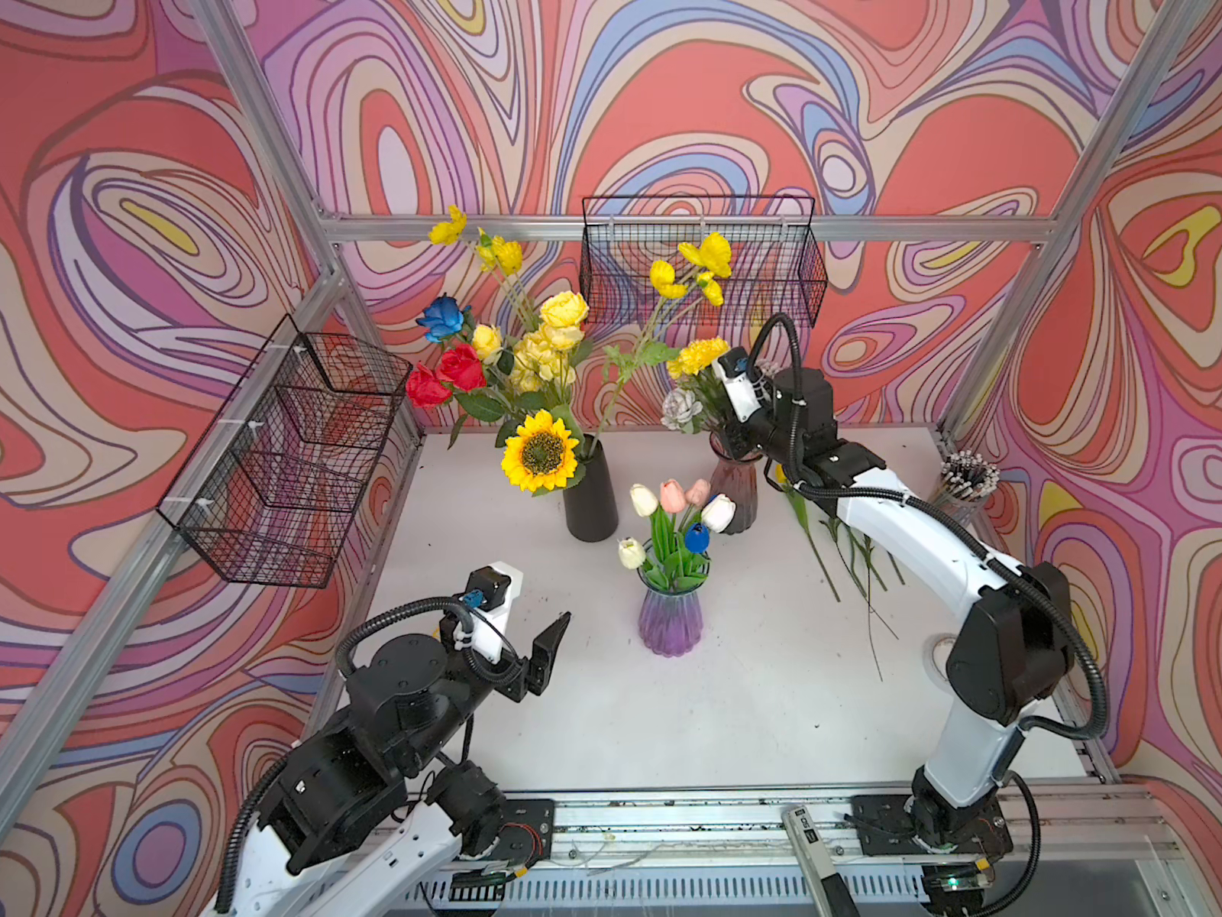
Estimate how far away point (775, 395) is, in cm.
64.0
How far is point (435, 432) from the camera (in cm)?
124.8
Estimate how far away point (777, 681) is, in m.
0.88
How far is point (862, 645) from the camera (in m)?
0.92
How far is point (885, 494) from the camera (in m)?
0.57
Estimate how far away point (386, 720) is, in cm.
42.9
